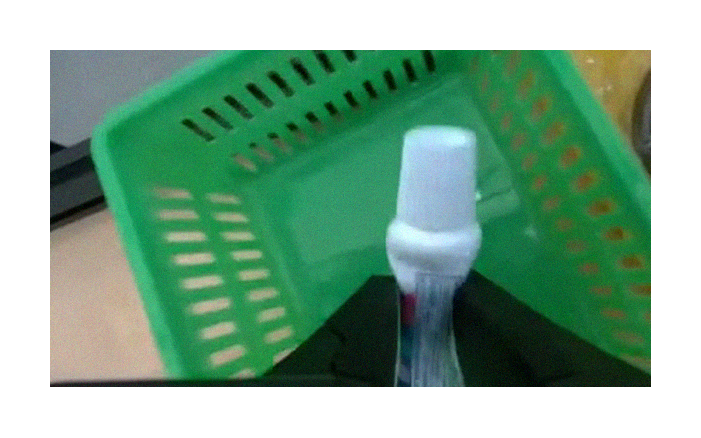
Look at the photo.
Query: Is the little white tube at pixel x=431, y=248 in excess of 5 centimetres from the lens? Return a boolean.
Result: True
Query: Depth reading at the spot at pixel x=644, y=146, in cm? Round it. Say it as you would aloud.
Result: Fourteen centimetres
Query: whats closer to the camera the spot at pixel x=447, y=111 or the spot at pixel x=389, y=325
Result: The spot at pixel x=389, y=325
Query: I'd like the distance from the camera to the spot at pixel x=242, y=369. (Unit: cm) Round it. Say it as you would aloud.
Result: Twelve centimetres
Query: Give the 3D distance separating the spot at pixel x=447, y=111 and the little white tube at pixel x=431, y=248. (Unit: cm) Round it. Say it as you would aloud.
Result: Eight centimetres
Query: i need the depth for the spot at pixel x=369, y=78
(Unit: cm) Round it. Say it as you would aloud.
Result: Fourteen centimetres
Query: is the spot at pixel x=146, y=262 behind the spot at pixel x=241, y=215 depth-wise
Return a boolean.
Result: False
